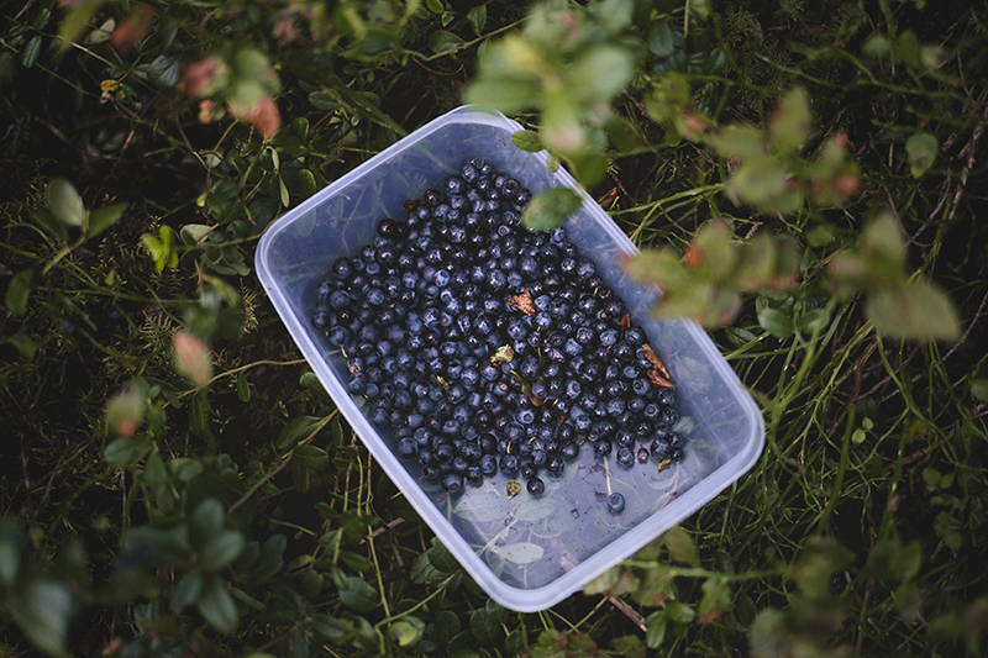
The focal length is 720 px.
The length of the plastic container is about 20.2 centimetres.
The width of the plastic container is 14.1 centimetres.
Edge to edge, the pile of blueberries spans 11.6 centimetres.
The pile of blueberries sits 30.9 centimetres from the camera.
